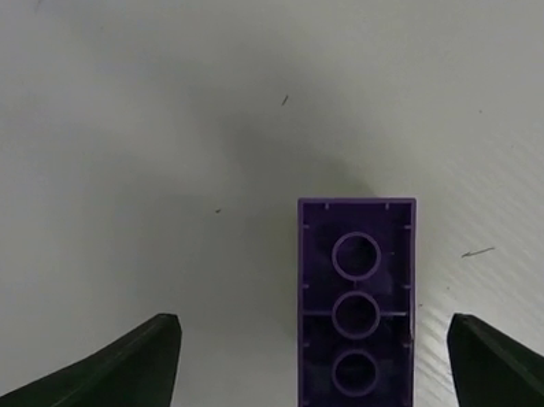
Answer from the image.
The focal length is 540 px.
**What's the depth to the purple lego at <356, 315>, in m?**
0.141

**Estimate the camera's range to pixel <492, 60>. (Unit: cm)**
21.9

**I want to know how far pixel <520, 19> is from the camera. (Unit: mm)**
218

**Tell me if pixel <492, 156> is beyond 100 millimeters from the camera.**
yep

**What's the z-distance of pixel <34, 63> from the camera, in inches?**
9.4

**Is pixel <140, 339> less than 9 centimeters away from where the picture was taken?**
nope

